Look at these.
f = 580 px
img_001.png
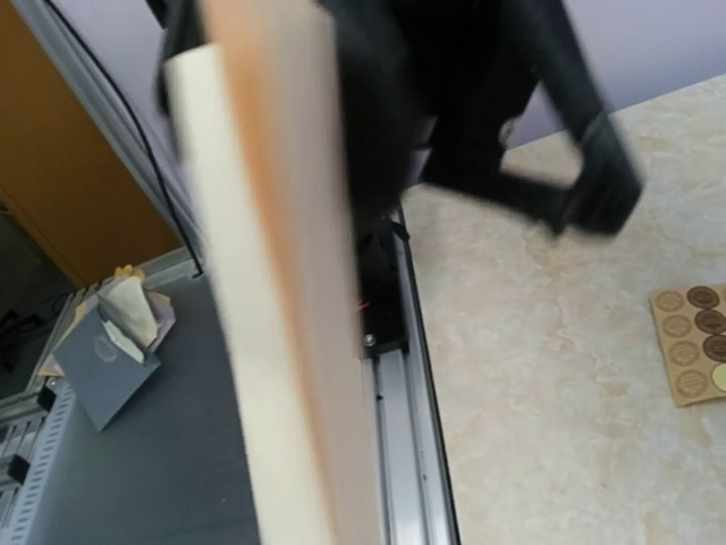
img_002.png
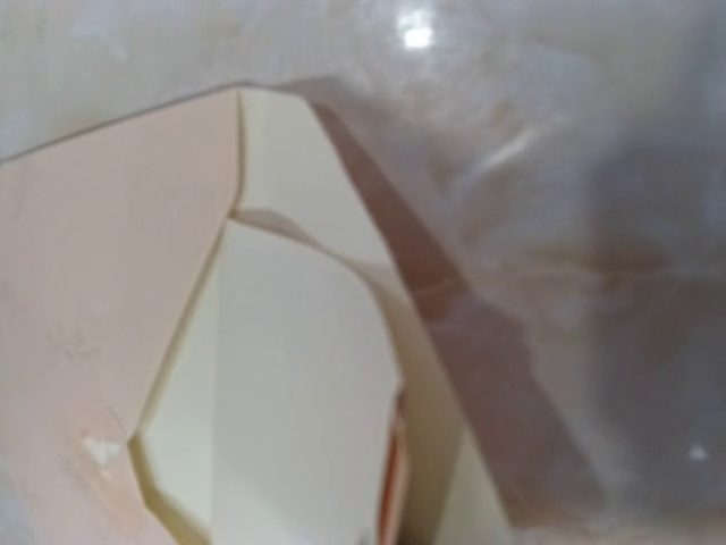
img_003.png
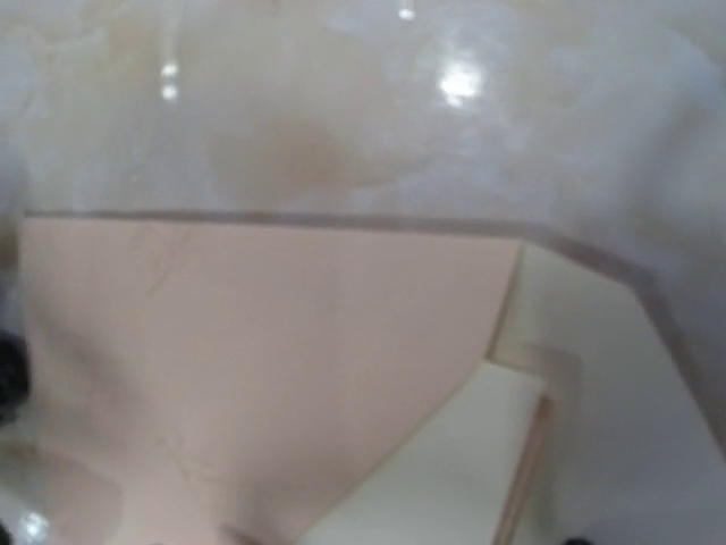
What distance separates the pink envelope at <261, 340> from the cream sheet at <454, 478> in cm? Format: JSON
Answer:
{"estimate_cm": 4.4}
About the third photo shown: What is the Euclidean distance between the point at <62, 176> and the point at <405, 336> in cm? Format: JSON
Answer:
{"estimate_cm": 8.2}
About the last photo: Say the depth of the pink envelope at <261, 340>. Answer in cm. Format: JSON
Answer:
{"estimate_cm": 10.8}
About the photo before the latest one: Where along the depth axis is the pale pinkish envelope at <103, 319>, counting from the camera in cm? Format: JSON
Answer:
{"estimate_cm": 12.7}
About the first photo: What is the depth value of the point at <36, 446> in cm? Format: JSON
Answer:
{"estimate_cm": 66.8}
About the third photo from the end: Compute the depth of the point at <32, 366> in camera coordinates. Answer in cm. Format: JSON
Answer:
{"estimate_cm": 252.9}
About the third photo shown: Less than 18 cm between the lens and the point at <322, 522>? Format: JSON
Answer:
{"estimate": true}
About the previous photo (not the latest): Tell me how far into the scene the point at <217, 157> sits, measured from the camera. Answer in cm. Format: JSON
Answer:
{"estimate_cm": 10.6}
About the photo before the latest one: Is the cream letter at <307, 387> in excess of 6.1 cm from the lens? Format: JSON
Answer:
{"estimate": true}
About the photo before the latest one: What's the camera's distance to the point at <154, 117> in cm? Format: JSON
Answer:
{"estimate_cm": 11.3}
